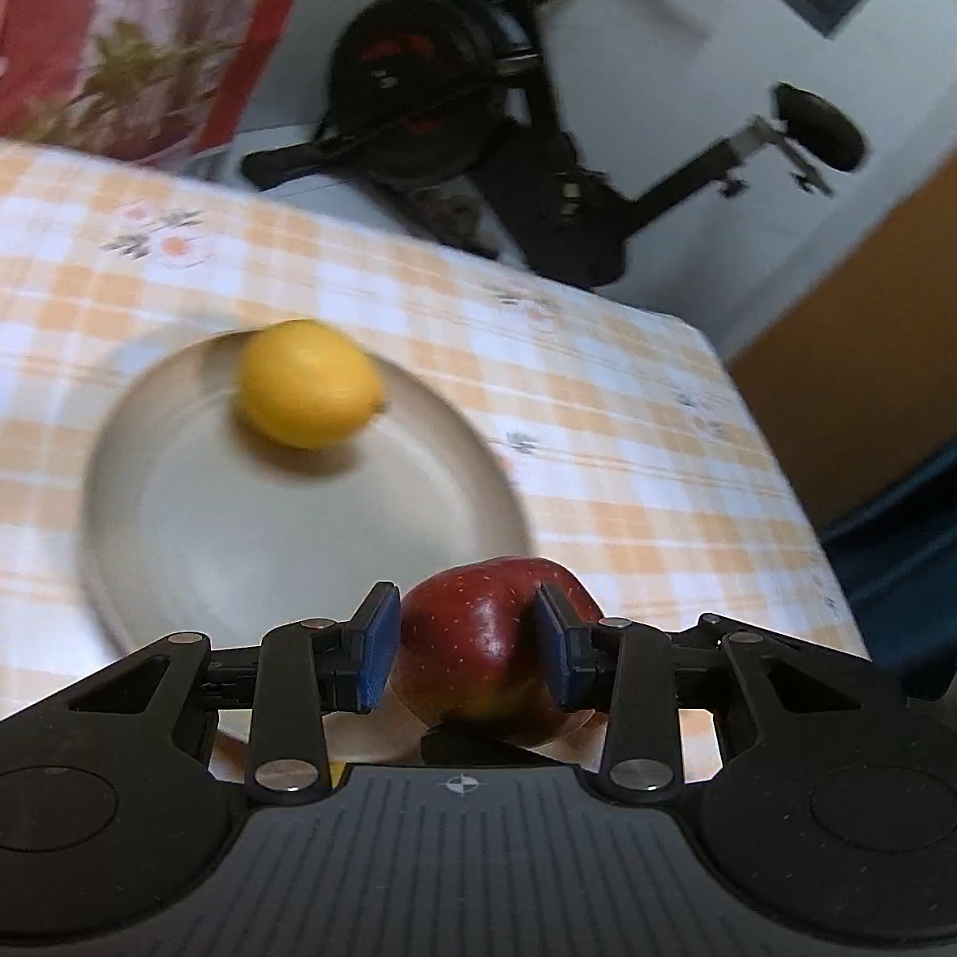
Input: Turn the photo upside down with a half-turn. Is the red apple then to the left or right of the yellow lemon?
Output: Left
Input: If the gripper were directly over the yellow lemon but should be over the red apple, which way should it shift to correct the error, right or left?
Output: Right
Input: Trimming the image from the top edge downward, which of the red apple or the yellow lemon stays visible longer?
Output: The red apple
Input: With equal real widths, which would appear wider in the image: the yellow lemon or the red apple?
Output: The red apple
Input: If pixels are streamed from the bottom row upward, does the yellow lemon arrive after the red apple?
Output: Yes
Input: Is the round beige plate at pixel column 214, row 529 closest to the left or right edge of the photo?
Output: Left
